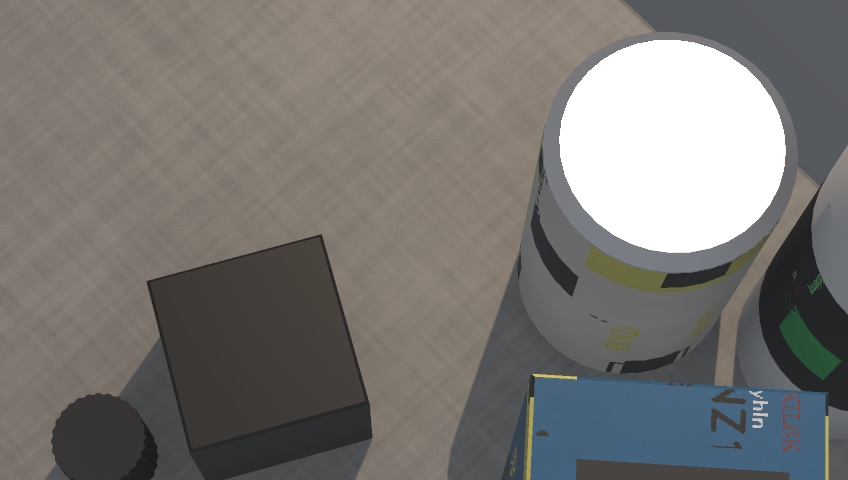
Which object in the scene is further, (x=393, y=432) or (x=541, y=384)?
(x=393, y=432)

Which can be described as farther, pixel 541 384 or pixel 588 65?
pixel 588 65

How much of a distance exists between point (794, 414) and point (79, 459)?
0.229 metres

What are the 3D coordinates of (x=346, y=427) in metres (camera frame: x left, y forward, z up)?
(0.023, 0.557, -0.055)

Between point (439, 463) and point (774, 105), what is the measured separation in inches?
6.48

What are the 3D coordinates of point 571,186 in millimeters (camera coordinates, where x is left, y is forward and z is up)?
(-37, 480, 14)

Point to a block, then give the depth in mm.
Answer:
[261,359], 538 mm

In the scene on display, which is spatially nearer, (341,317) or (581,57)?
(341,317)

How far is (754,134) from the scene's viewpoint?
0.485 metres

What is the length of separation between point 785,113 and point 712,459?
117 millimetres

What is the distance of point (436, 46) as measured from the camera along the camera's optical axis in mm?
623

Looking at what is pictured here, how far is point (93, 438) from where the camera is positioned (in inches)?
21.76

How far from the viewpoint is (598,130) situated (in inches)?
19.09

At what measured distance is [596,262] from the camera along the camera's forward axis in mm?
490

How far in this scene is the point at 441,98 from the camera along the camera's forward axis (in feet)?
2.027

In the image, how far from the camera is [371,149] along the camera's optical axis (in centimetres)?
61.2

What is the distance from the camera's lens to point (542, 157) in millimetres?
489

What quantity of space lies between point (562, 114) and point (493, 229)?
12.3 cm
